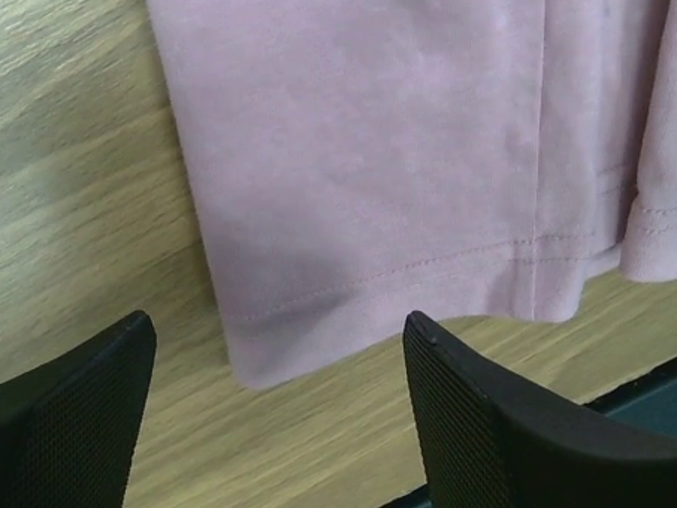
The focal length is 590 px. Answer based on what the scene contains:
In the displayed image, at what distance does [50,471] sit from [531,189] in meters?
0.146

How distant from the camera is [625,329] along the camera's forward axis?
0.222m

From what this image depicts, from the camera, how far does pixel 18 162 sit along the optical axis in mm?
136

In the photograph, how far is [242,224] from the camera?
0.157m

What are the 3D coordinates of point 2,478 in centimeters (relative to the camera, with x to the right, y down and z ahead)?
(-4.3, 2.9, 7.2)

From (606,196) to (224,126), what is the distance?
123 millimetres

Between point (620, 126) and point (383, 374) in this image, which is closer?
point (620, 126)

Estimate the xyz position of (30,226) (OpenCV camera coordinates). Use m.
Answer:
(-0.078, -0.007, 0.144)

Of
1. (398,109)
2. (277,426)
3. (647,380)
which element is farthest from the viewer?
(647,380)

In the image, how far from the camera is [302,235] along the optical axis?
16.5 centimetres

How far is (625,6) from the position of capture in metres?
0.162

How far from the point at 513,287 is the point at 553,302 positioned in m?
0.013

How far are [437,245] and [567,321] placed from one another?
2.65 inches

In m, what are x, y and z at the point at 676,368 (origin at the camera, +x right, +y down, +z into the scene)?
(0.134, 0.046, 0.241)

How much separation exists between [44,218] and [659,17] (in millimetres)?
174

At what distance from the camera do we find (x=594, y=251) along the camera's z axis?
197 millimetres

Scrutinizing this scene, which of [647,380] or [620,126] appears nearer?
[620,126]

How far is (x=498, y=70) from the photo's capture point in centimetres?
15.9

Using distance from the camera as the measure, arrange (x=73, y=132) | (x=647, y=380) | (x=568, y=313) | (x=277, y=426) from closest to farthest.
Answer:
1. (x=73, y=132)
2. (x=568, y=313)
3. (x=277, y=426)
4. (x=647, y=380)

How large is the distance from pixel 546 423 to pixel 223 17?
4.29 inches

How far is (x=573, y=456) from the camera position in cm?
6.0

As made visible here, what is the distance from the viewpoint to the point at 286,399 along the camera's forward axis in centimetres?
19.3
